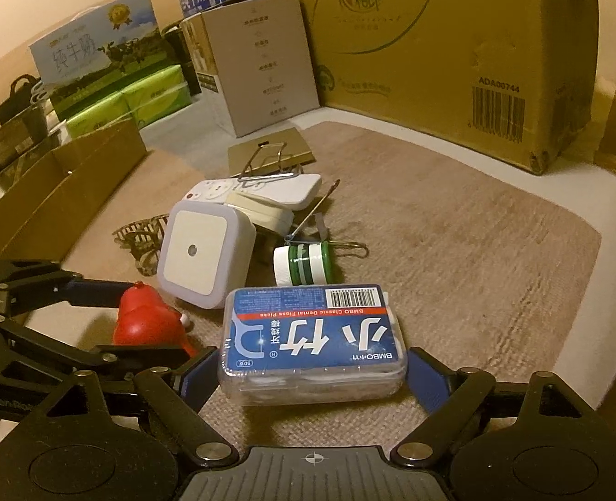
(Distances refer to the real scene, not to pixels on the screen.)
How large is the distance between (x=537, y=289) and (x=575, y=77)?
256 mm

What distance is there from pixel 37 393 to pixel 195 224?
0.146 metres

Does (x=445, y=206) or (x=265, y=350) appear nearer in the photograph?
(x=265, y=350)

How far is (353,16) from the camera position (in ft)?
1.075

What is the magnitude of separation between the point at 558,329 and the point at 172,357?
21.5 cm

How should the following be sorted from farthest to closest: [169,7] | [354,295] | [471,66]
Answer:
[169,7] > [471,66] > [354,295]

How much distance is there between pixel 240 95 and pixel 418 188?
0.267m

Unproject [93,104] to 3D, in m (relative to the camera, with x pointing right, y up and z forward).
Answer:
(-0.441, 0.306, 0.563)

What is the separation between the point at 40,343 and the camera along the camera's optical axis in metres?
0.113

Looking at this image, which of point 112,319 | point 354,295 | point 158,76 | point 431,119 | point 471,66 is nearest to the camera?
point 354,295

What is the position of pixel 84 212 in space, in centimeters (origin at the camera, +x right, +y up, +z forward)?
(-27.2, 5.0, 35.3)

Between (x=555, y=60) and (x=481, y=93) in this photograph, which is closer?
(x=555, y=60)

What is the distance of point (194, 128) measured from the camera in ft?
1.698

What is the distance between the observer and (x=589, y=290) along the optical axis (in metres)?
0.168

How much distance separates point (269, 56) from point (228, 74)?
0.192 feet

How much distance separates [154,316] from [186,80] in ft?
2.233

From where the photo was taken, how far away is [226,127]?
1.505 ft

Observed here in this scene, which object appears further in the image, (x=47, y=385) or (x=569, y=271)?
(x=569, y=271)

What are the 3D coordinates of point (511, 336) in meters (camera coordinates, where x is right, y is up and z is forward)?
(0.113, -0.046, 0.162)

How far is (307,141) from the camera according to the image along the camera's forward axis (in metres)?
0.386

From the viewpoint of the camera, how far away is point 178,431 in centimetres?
6.1

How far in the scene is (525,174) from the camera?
0.268 m

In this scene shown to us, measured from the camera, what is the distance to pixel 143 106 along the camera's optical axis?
1.953 ft
